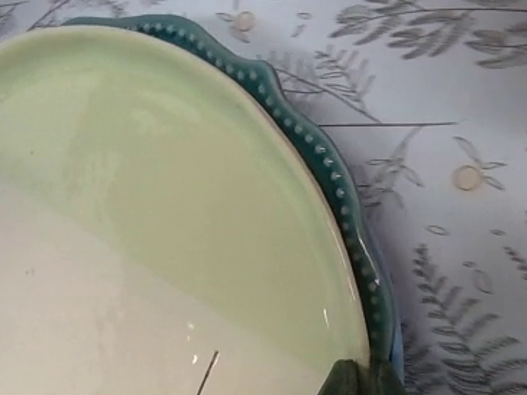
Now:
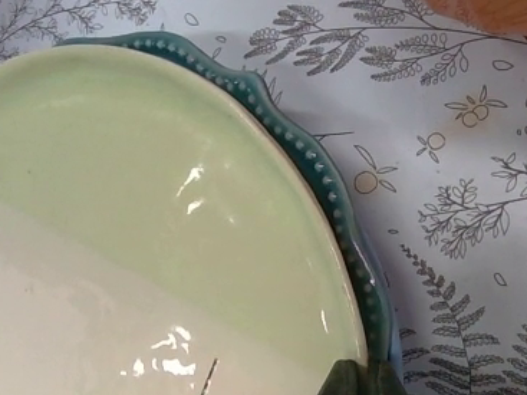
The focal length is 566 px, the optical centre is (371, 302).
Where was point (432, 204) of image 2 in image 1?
out of view
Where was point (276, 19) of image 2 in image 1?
out of view
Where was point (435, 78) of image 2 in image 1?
out of view
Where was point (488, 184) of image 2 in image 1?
out of view
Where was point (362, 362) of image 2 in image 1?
on the gripper
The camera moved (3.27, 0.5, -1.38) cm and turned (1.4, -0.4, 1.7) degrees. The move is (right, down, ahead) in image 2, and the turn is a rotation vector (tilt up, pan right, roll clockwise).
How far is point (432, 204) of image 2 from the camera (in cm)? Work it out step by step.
Match in image 1: out of view, so can't triangulate
Depth by eye ≈ 18.5 cm
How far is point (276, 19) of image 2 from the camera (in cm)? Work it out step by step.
Match in image 1: out of view, so can't triangulate
Depth by eye ≈ 20.8 cm
